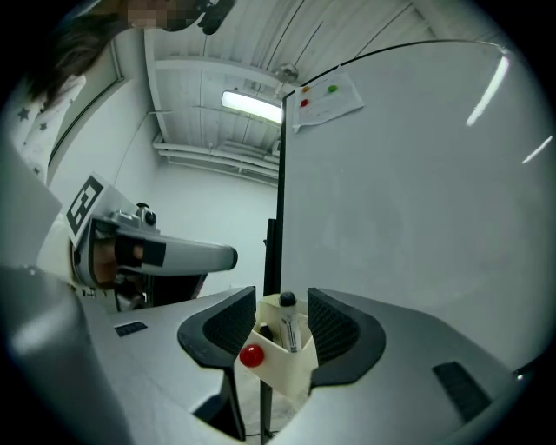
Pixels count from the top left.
Which has the larger distance to the camera, the spot at (184, 212) or the spot at (245, 202)?
A) the spot at (184, 212)
B) the spot at (245, 202)
B
Is it the case that the spot at (225, 263) lies farther from the camera than the spot at (207, 172)?
A) No
B) Yes
A
What is the direct line distance between the spot at (184, 212) and the spot at (242, 186)?
A) 1.16m
B) 7.77m
C) 4.13m
D) 2.19m
A
